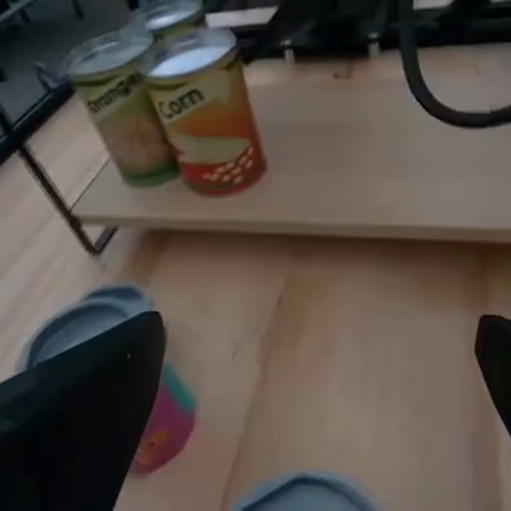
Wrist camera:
<question>What would you say the width of the orange can located at 192,68 is?</question>
<answer>My estimate is 60 millimeters.</answer>
<question>Between the pink can located at 173,416 and the orange can located at 192,68, how far is it?</question>
<answer>Just about 207 millimeters.</answer>
<question>How long does the orange can located at 192,68 measure from end to end?</question>
<answer>Around 116 millimeters long.</answer>
